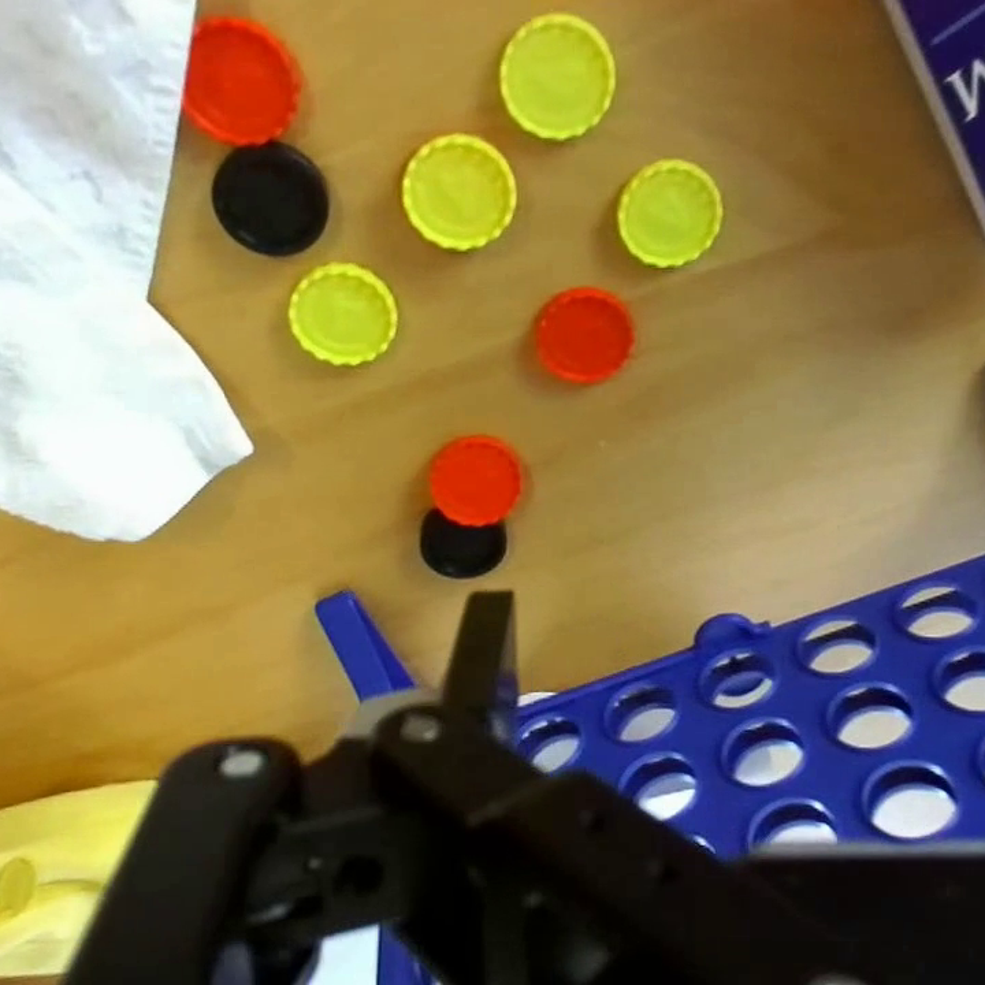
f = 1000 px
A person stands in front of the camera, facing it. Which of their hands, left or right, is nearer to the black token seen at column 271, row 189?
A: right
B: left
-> A
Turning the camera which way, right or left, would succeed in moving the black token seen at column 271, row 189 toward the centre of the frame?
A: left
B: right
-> A
